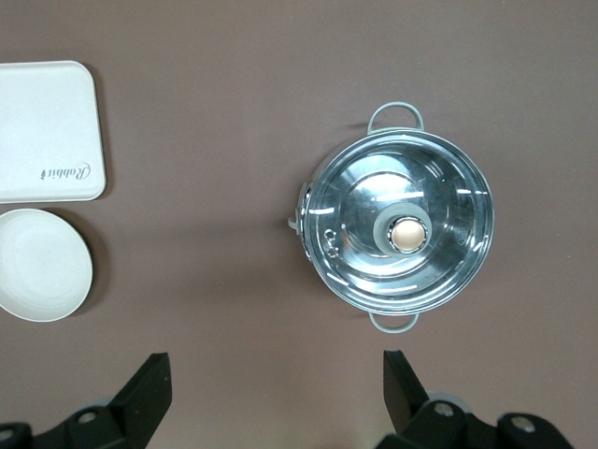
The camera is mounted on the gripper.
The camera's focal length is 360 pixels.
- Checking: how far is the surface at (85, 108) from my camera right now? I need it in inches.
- The depth is 22.8 inches.
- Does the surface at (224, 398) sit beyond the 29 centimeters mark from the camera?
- Yes
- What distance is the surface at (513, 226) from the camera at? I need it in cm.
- Somewhere near 58.7 centimeters.
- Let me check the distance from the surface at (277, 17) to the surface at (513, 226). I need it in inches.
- They're about 19.7 inches apart.
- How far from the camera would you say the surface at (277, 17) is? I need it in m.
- Roughly 0.547 meters from the viewpoint.
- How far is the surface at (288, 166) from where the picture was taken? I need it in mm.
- It's 586 millimeters away.
